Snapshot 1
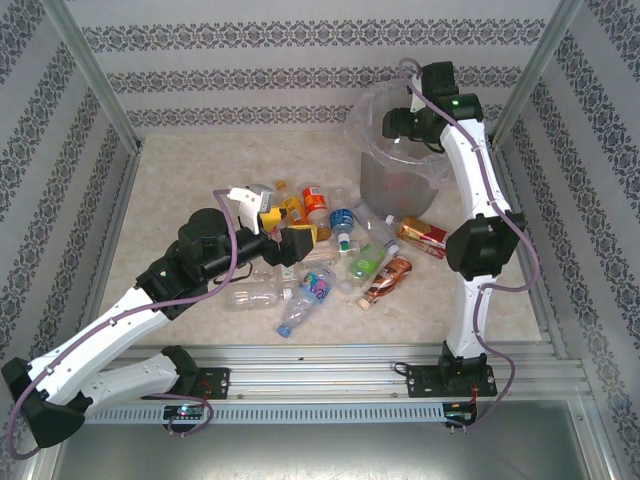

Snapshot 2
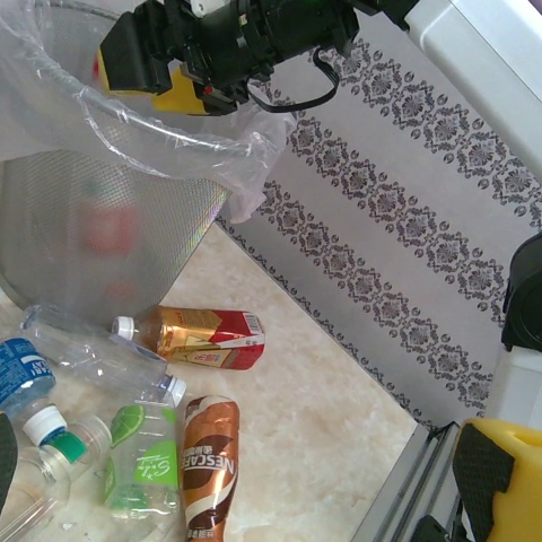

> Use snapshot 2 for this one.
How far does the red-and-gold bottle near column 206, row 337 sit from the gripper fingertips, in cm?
The distance from the fingertips to the red-and-gold bottle near column 206, row 337 is 42.1 centimeters.
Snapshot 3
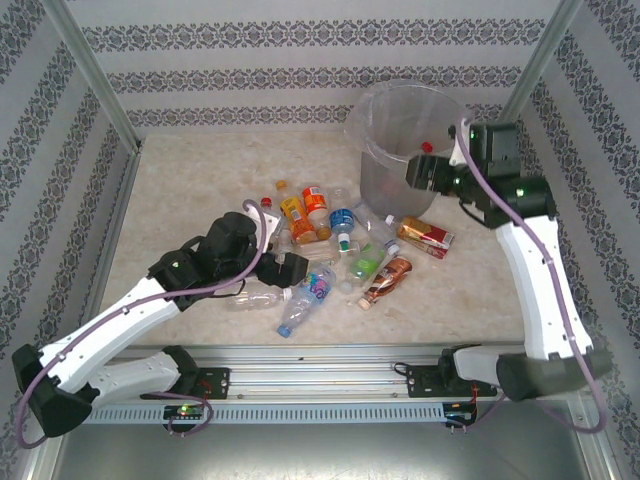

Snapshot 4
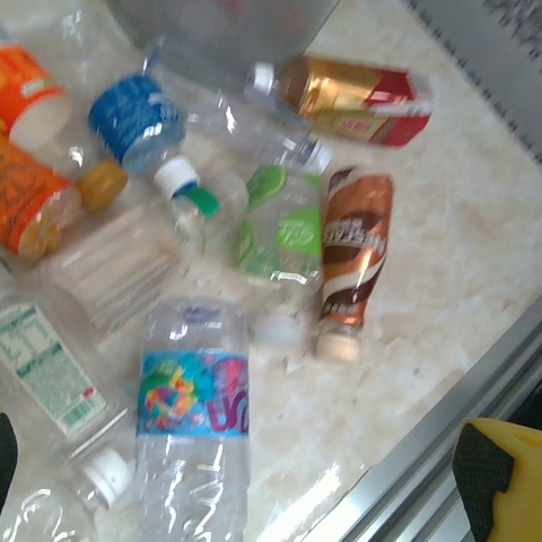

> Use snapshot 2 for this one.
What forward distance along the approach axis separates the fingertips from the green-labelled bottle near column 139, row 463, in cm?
The approach depth from the fingertips to the green-labelled bottle near column 139, row 463 is about 19.4 centimeters.
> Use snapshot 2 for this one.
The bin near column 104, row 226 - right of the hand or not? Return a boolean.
False
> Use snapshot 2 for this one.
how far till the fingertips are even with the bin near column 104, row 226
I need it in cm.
The approach-axis offset between the TCP and the bin near column 104, row 226 is 31.6 centimeters.
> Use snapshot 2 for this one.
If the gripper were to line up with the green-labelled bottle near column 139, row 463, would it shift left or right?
Relative to the gripper, the green-labelled bottle near column 139, row 463 is on the left.
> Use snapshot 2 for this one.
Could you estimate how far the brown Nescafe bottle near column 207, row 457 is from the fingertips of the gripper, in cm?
The distance separating the brown Nescafe bottle near column 207, row 457 from the fingertips is 34.2 centimeters.
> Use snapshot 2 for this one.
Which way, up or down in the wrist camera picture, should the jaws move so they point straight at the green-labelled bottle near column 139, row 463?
In the wrist camera image, pointing straight at the green-labelled bottle near column 139, row 463 requires the gripper to move down.
